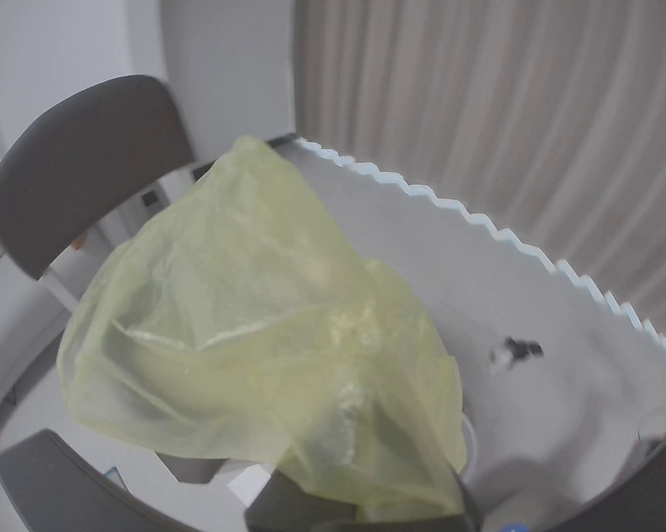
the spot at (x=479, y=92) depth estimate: 79.9 centimetres
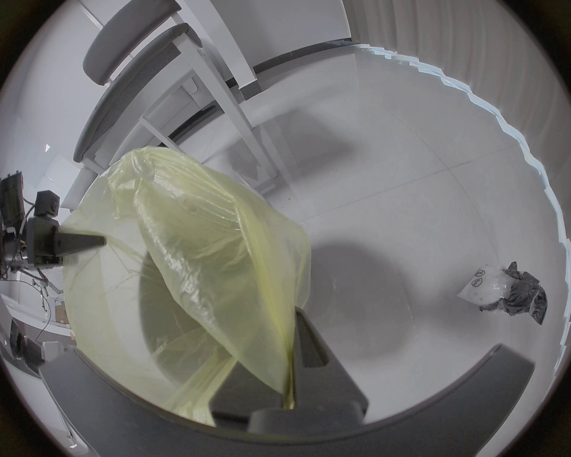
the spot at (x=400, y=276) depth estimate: 25.8 centimetres
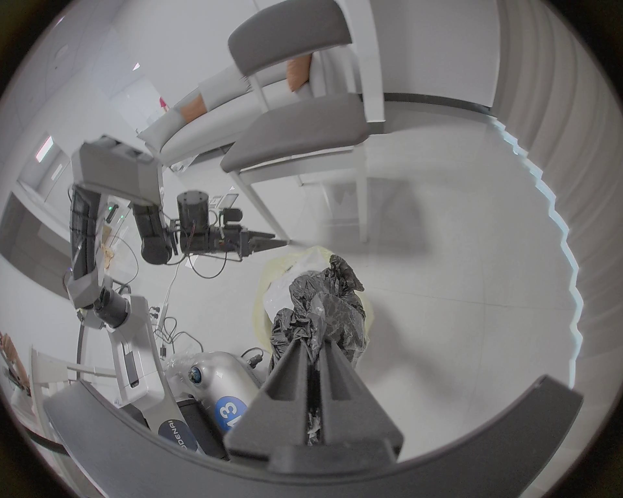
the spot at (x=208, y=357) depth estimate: 36.1 centimetres
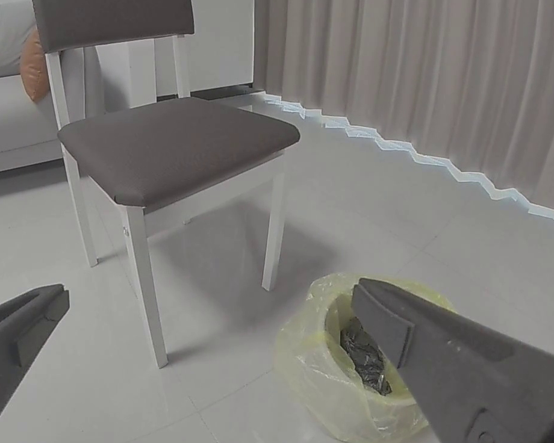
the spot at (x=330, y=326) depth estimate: 51.9 centimetres
